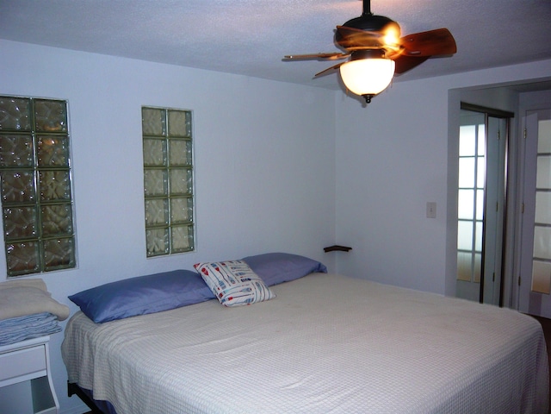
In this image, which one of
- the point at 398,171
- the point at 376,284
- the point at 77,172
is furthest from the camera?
the point at 398,171

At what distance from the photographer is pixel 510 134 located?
14.0 feet

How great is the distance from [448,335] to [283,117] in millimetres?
2196

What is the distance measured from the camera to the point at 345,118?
4.02m

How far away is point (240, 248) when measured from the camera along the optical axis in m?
3.37

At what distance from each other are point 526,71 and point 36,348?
339 cm

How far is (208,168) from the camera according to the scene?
3152mm

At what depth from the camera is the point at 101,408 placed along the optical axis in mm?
2238

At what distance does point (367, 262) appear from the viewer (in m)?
3.95

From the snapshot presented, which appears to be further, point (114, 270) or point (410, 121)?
point (410, 121)

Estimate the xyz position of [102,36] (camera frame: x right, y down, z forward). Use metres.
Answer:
(-0.90, -0.88, 2.26)

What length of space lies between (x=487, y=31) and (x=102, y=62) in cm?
216

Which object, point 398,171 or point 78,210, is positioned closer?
point 78,210

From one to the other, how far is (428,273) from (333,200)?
109 centimetres

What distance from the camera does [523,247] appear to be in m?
4.29

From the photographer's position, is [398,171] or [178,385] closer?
[178,385]

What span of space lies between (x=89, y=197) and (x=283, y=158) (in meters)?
1.61

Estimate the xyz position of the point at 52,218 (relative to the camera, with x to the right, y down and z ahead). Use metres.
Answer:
(-1.29, 0.07, 2.53)

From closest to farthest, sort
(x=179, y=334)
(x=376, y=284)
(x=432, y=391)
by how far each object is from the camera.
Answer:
(x=432, y=391), (x=179, y=334), (x=376, y=284)

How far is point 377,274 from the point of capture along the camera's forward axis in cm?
388

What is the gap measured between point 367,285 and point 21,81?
96.1 inches

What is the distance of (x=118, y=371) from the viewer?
2006 millimetres

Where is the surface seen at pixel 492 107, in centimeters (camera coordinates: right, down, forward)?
(194, -89, 391)
